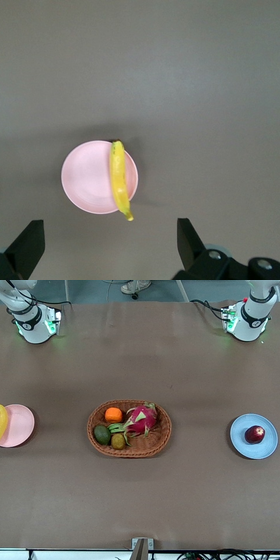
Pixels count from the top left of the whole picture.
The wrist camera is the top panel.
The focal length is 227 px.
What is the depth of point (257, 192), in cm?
61.4
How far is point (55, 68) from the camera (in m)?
0.564
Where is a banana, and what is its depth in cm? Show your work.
Pixel: (119, 178)
Edges: (114, 141), (123, 213)
Size in the image = sqrt((123 - 114)^2 + (213 - 141)^2) = 73 px
Physical size ≈ 18.0 cm
Depth = focal length * physical size / size in the image = 227 * 18.0 / 73 = 56.0 cm
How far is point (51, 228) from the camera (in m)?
0.635
